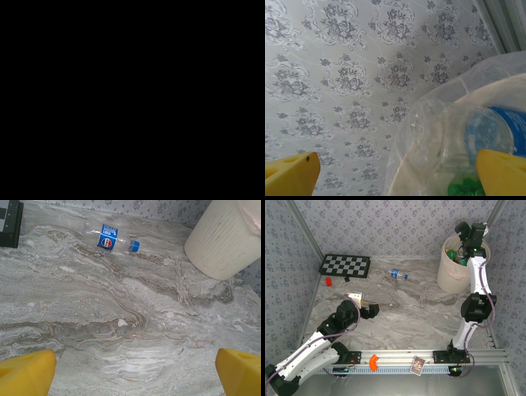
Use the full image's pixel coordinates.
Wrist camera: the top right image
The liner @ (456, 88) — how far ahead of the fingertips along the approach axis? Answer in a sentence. The forward offset of the liner @ (456, 88) from the gripper's fingertips along the gripper's pointing direction is 8.5 cm.
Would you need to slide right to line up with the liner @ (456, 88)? Yes
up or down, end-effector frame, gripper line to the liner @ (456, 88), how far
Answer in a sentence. On the wrist cam picture, the liner @ (456, 88) is away from where the fingers aim, vertically, by 1.0 cm up.
